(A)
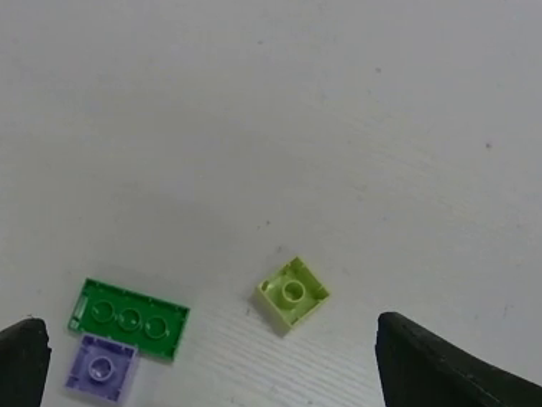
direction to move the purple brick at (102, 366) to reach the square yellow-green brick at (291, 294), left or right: right
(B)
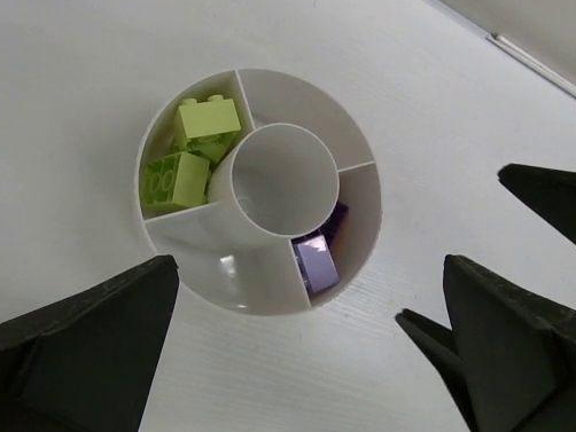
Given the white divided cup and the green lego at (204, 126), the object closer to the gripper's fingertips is the green lego.
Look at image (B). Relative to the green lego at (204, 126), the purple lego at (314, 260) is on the right in the image.
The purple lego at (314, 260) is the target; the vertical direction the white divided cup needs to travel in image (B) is down.
